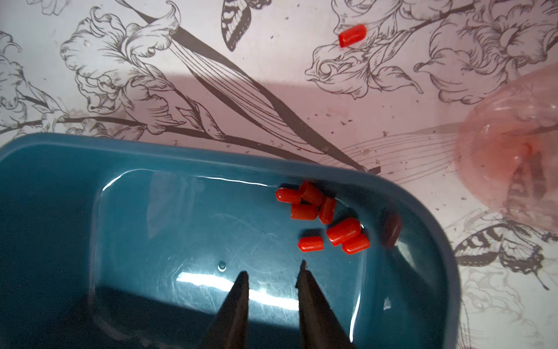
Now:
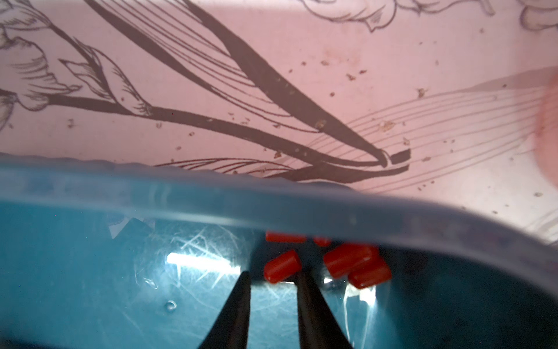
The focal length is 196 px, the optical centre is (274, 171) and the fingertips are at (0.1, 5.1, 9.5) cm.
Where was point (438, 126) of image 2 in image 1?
[396, 153]
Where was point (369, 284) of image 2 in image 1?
[356, 250]
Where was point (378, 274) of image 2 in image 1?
[361, 244]
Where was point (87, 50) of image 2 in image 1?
[192, 102]
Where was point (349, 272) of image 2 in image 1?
[343, 242]
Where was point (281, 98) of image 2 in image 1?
[302, 133]
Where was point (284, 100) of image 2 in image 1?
[304, 134]
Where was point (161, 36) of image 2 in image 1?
[235, 97]
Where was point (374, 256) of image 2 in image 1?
[357, 230]
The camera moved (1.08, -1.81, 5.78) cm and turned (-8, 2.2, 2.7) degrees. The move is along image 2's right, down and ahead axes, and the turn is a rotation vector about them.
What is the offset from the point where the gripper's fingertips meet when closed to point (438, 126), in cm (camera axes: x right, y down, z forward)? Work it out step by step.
Match in image 1: (396, 153)
Lens distortion: small
With the camera's turn undone = (396, 153) rotated by (8, -2.2, -2.7) degrees = (387, 120)
Parallax in x = 387 - 438 = -51 px
Pixels from centre = 387 - 274 = 113 px
Depth = (focal length * move right - pixels from centre * move ahead) / parallax = (196 * 1.08 - 113 * 5.78) / (-51) = (211.68 - 653.14) / (-51) = -441.46 / (-51) = 8.7 cm
Right of the camera ≈ 7.3 cm
Down from the camera ≈ -1.8 cm
From the fingertips = (right, down, depth) - fingertips = (7.3, -1.8, 8.7) - (0.1, 5.1, 9.5) = (7.2, -6.9, -0.8) cm
If I closed now, would that point be between the fingertips? no
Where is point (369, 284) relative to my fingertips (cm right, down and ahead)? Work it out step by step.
Match in image 1: (356, 250)
Lens distortion: small
With the camera's turn undone = (356, 250) rotated by (8, -2.2, -2.7) degrees = (347, 215)
Parallax in y = 215 - 284 = -69 px
Pixels from centre = 215 - 171 = 44 px
Depth = (focal length * move down - pixels from centre * move ahead) / parallax = (196 * (-1.81) - 44 * 5.78) / (-69) = (-354.76 - 254.32) / (-69) = -609.08 / (-69) = 8.8 cm
Right of the camera ≈ 4.3 cm
Down from the camera ≈ 4.8 cm
From the fingertips = (right, down, depth) - fingertips = (4.3, 4.8, 8.8) - (0.1, 5.1, 9.5) = (4.2, -0.3, -0.7) cm
If I closed now, would that point be between the fingertips? maybe
